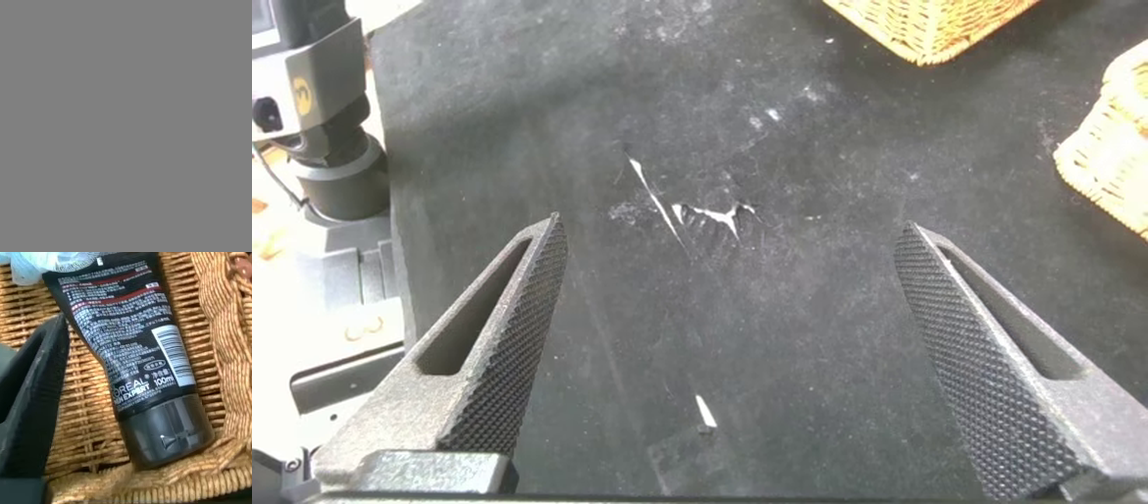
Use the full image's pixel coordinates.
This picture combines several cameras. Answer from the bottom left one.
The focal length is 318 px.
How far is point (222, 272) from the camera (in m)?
0.175
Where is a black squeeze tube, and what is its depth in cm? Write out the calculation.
Pixel: (130, 343)
Opposite edges: (98, 259), (165, 464)
Size in the image = √((165 - 98)² + (464 - 259)²) = 216 px
True size ≈ 12.5 cm
Distance = focal length · true size / size in the image = 318 · 12.5 / 216 = 18.4 cm
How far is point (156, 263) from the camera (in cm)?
20.9
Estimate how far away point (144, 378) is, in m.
0.171
